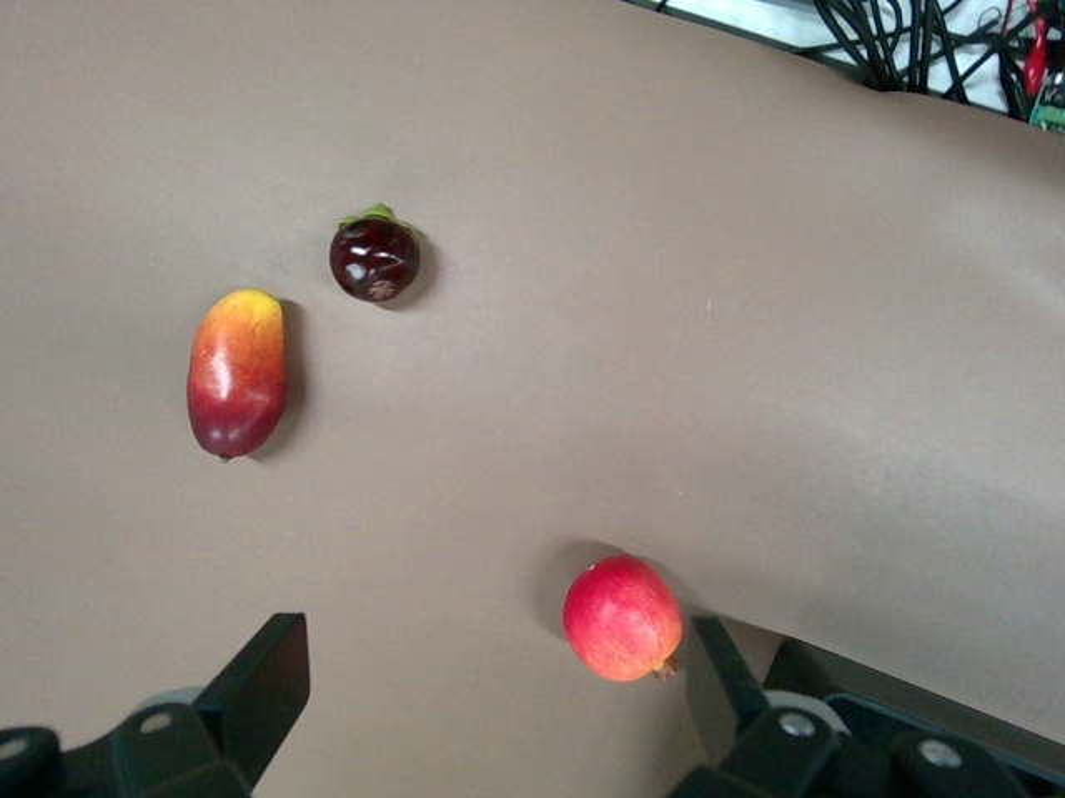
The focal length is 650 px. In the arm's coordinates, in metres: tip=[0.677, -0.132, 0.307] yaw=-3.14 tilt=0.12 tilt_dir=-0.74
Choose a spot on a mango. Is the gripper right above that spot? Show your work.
Mango: at (237, 371)
Where the gripper would land: (562, 487)
Offset right in the picture ≈ -0.220 m
Offset up in the picture ≈ 0.087 m
Picture right, in the arm's axes = (cos(yaw), sin(yaw)) = (cos(-3.14), sin(-3.14)) = (-1.000, -0.002)
Picture up, in the arm's axes = (-sin(yaw), cos(yaw)) = (0.002, -1.000)
Move = offset right · picture right + offset up · picture up = -0.220 · (-1.000, -0.002) + 0.087 · (0.002, -1.000) = (0.220, -0.087) m
Goal = tip + move = (0.677, -0.132) + (0.220, -0.087) = (0.897, -0.219) m
Distance to move = √(0.220² + (-0.087)²) = 0.237 m
Lined up (within 0.02 m)? 0.237 ≥ 0.02, so no
